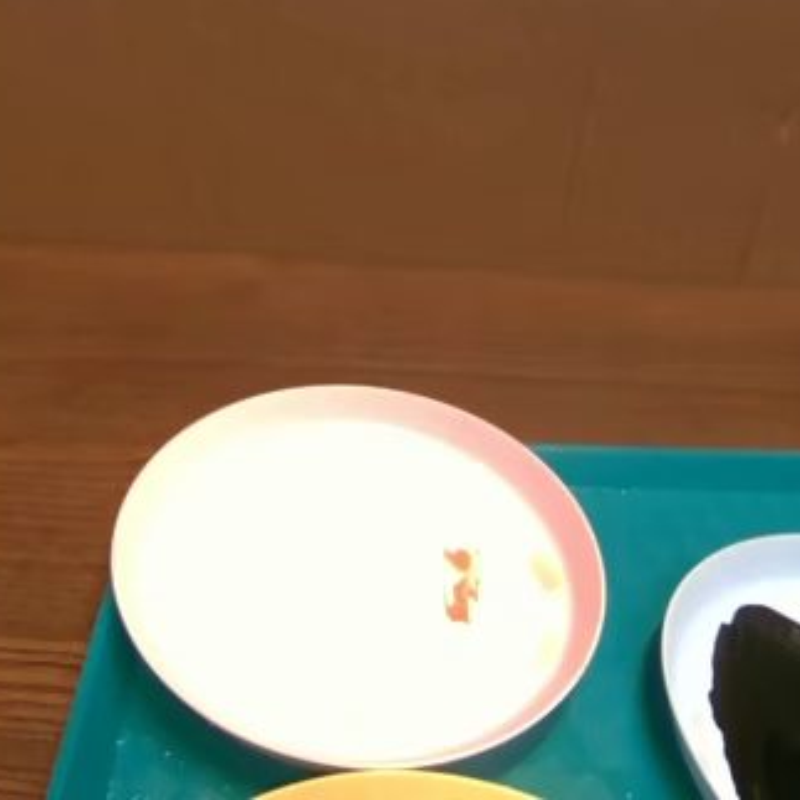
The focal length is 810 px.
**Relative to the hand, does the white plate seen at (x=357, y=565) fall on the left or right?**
Right

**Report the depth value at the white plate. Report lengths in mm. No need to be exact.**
327 mm

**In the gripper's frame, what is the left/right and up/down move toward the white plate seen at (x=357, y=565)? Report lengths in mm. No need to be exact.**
12 mm to the right, 148 mm down

